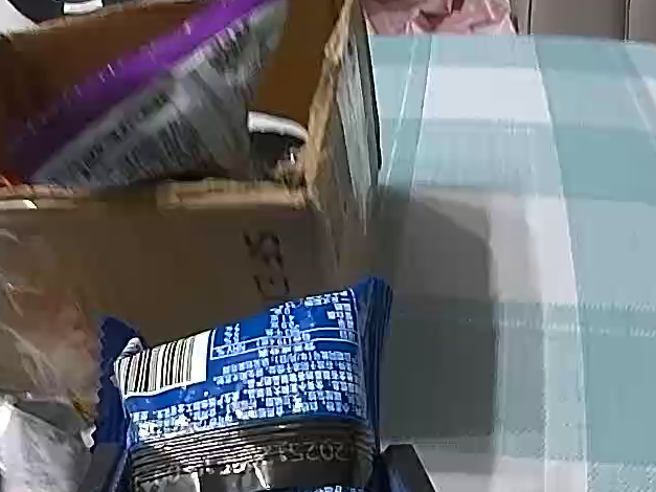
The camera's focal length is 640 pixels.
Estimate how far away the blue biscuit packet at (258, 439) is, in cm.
11.4
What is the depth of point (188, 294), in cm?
17.2
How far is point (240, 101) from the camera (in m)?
0.159
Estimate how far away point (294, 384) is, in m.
0.110
